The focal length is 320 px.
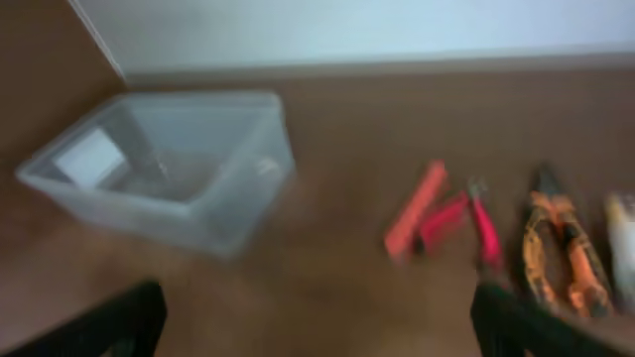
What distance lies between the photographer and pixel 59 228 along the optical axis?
47.8 cm

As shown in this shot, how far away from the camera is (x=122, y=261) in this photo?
0.396m

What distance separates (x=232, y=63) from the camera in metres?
0.784

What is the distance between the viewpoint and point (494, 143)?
38.9cm

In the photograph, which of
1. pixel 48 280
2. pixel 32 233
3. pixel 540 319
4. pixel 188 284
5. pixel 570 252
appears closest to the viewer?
pixel 540 319

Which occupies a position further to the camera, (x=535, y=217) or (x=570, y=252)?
(x=535, y=217)

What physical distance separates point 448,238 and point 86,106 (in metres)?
0.949

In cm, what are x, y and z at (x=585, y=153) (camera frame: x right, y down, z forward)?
(29.4, -2.6, 34.6)

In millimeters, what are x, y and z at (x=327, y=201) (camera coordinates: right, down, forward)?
(16, 29, 385)

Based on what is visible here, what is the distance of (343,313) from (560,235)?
0.200m

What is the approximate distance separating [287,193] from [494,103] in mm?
313

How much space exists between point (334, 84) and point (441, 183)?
319 mm

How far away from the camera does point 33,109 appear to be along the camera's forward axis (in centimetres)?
81.9

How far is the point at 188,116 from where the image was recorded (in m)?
0.490

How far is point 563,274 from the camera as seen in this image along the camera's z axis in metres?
0.260

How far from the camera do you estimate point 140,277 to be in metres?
0.370

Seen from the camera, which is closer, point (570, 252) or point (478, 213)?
point (570, 252)

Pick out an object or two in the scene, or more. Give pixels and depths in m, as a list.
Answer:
- container (159,164): 0.544 m
- bar (415,208): 0.323 m
